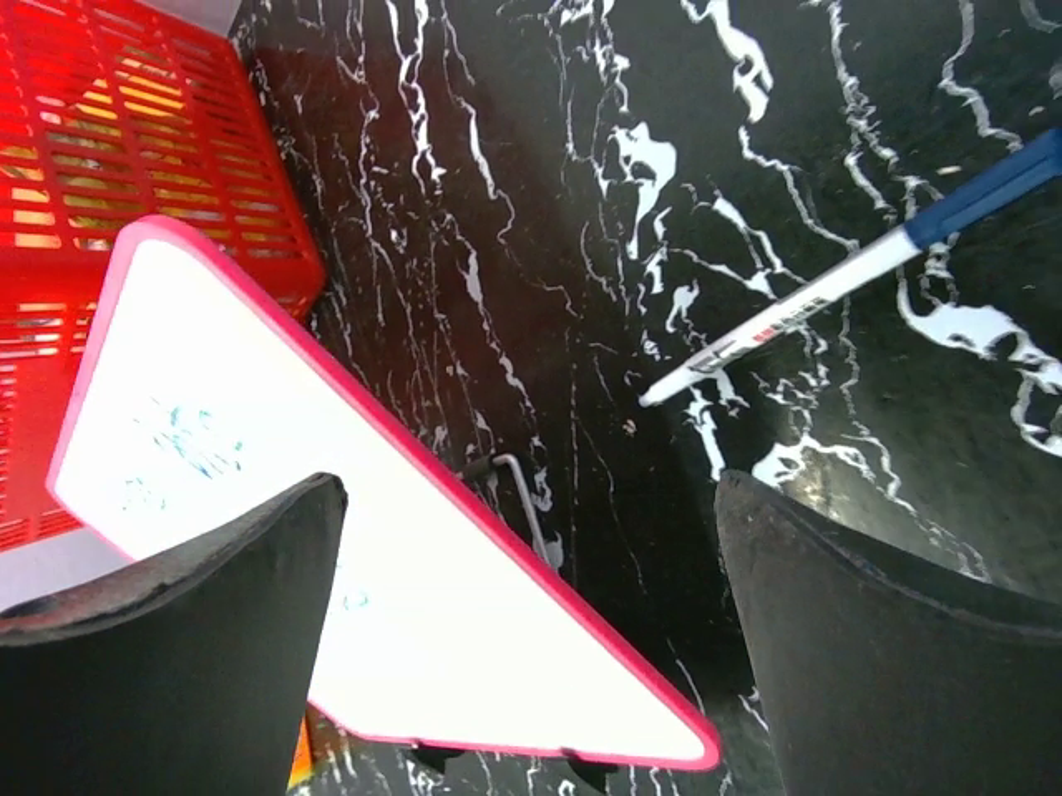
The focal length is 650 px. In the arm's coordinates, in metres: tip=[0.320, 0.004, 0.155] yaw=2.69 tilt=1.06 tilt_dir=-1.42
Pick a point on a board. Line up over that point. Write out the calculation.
Board: at (208, 405)
Where the gripper would land: (795, 435)
Gap right in the image ≈ -0.150 m
Gap up in the image ≈ 0.014 m
Image right, in the arm's axes = (cos(yaw), sin(yaw)) = (cos(2.69), sin(2.69)) = (-0.900, 0.436)
Image up, in the arm's axes = (-sin(yaw), cos(yaw)) = (-0.436, -0.900)
Move = gap right · image right + gap up · image up = -0.150 · (-0.900, 0.436) + 0.014 · (-0.436, -0.900) = (0.129, -0.078) m
New position = tip + move = (0.320, 0.004) + (0.129, -0.078) = (0.449, -0.074) m
Length of the move = √(0.129² + (-0.078)²) = 0.151 m
Already lined up (within 0.02 m)? 0.151 ≥ 0.02, so no
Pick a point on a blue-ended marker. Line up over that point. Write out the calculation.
Blue-ended marker: at (1034, 165)
Where the gripper would land: (795, 435)
Gap right in the image ≈ 0.073 m
Gap up in the image ≈ 0.084 m
Image right, in the arm's axes = (cos(yaw), sin(yaw)) = (cos(2.69), sin(2.69)) = (-0.900, 0.436)
Image up, in the arm's axes = (-sin(yaw), cos(yaw)) = (-0.436, -0.900)
Move = gap right · image right + gap up · image up = 0.073 · (-0.900, 0.436) + 0.084 · (-0.436, -0.900) = (-0.102, -0.044) m
New position = tip + move = (0.320, 0.004) + (-0.102, -0.044) = (0.218, -0.040) m
Length of the move = √((-0.102)² + (-0.044)²) = 0.111 m
Already lined up (within 0.02 m)? 0.111 ≥ 0.02, so no
